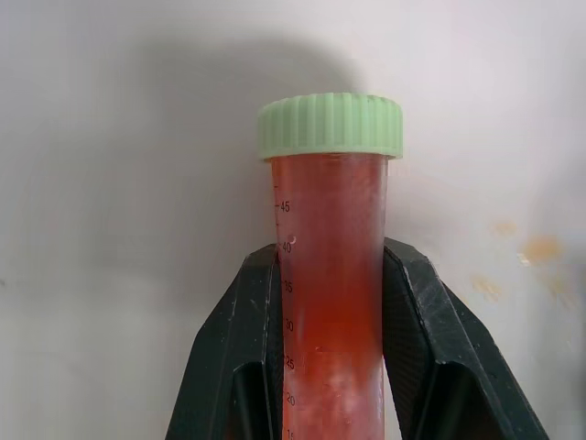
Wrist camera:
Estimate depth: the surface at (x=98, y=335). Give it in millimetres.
107 millimetres
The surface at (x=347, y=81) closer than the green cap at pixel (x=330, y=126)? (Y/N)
N
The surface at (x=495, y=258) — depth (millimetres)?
109 millimetres
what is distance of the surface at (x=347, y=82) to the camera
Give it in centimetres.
9.9 centimetres
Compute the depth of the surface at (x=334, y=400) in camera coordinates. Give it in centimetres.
8.1 centimetres
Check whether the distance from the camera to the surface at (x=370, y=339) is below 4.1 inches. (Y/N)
Y
